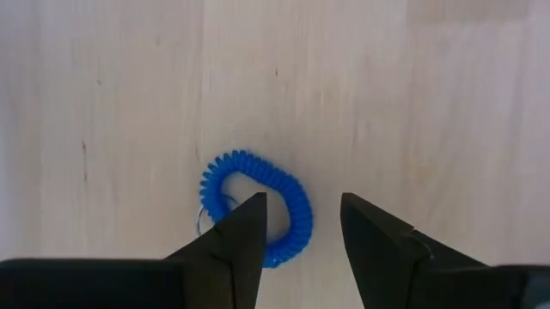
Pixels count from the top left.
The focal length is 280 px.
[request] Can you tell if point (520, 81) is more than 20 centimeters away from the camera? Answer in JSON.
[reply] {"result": false}
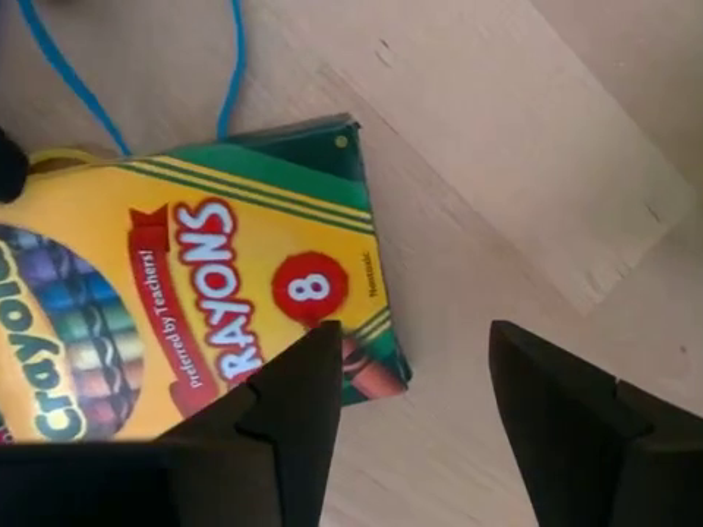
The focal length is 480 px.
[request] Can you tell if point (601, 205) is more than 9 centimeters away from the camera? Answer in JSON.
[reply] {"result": true}
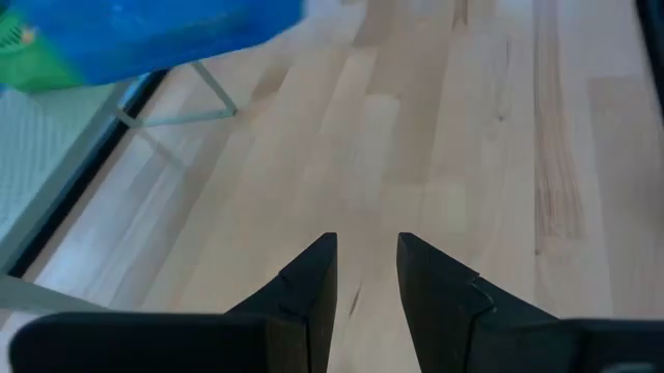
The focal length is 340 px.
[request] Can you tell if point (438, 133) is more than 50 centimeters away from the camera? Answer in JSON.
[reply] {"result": false}
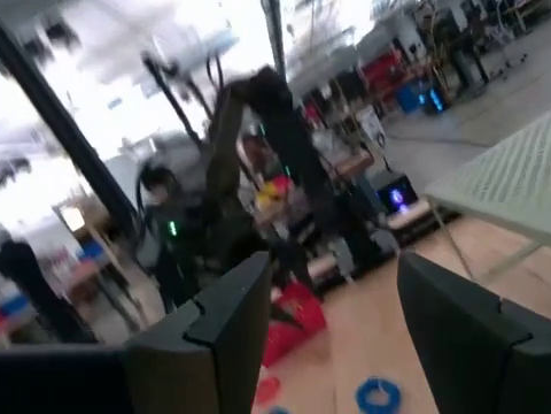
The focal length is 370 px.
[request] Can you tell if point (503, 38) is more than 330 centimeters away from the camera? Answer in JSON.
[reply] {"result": true}
